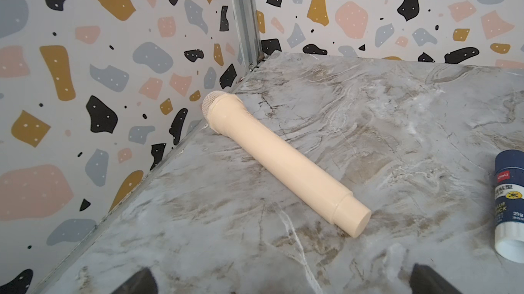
In camera coordinates, the blue-and-white glue stick has a depth of 0.194 metres.
From the fingertips, the distance to the beige microphone-shaped cylinder comes to 0.148 metres.
Aligning the TCP with the blue-and-white glue stick requires a shift to the right.
